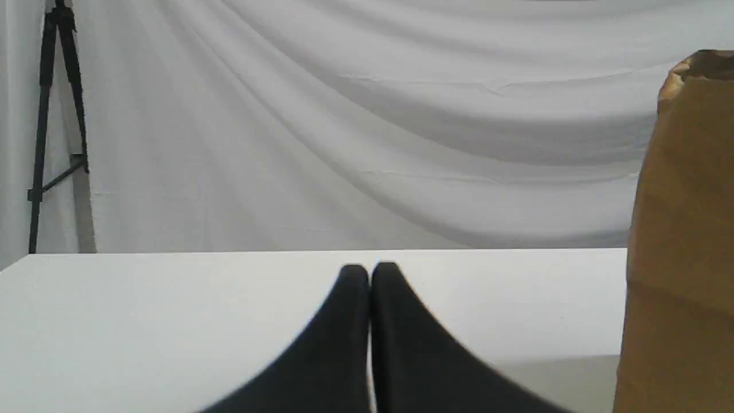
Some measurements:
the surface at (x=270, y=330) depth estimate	54 cm
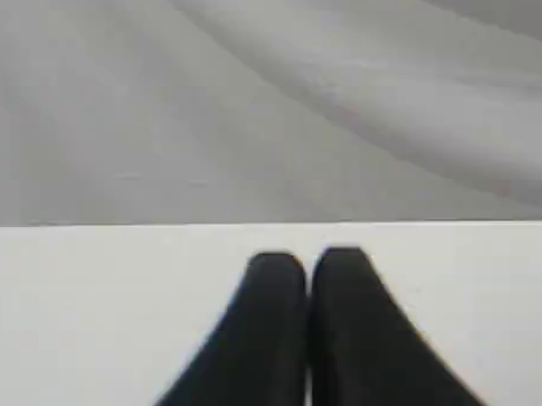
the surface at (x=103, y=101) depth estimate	121 cm
